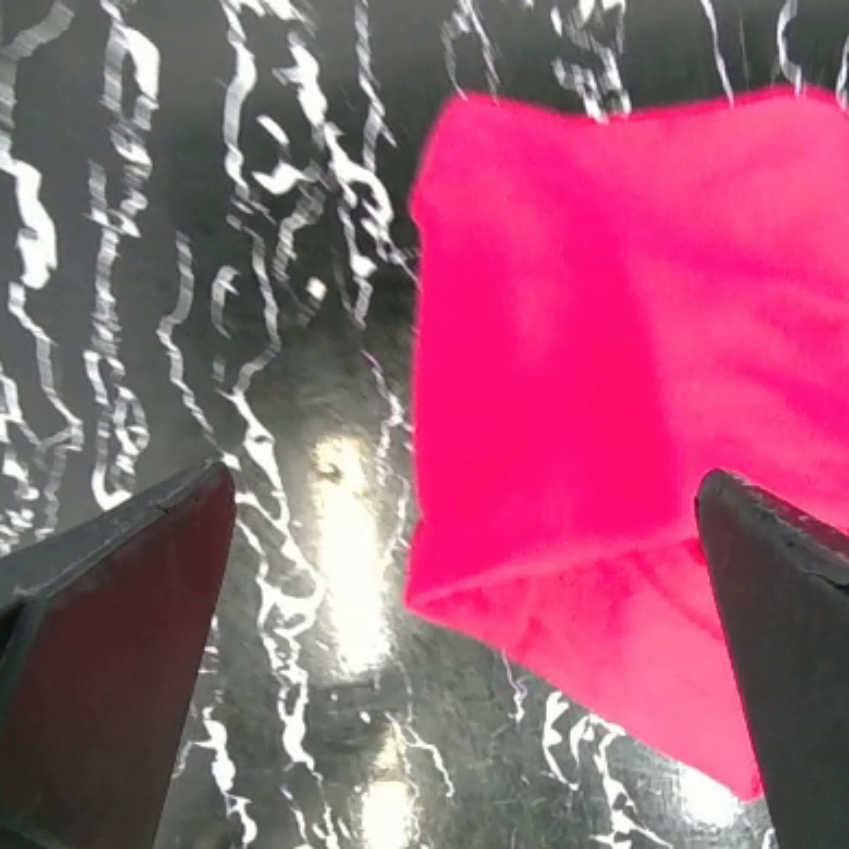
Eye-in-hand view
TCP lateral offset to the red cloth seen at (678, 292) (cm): 6.3 to the right
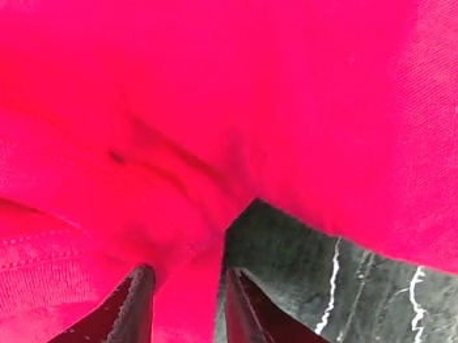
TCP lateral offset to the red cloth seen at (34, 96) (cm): 3.9 to the left
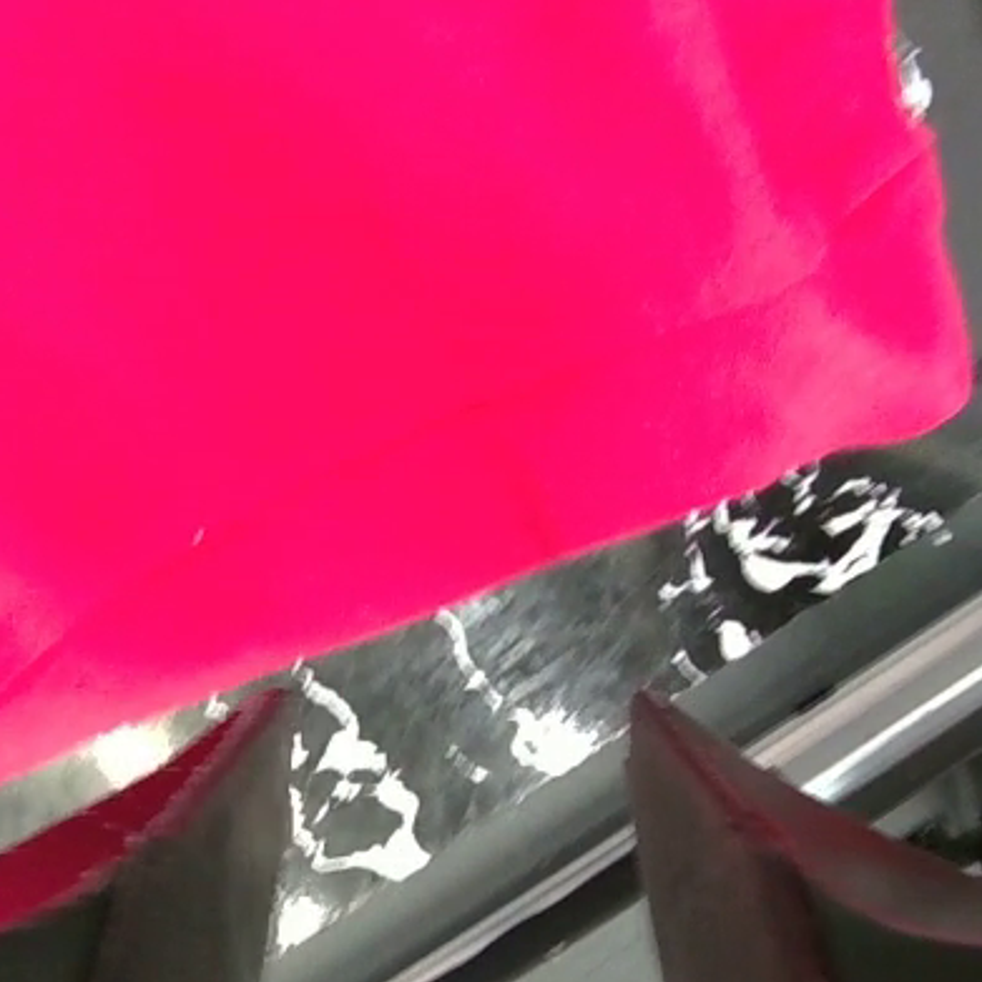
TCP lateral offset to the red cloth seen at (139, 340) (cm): 4.6 to the left
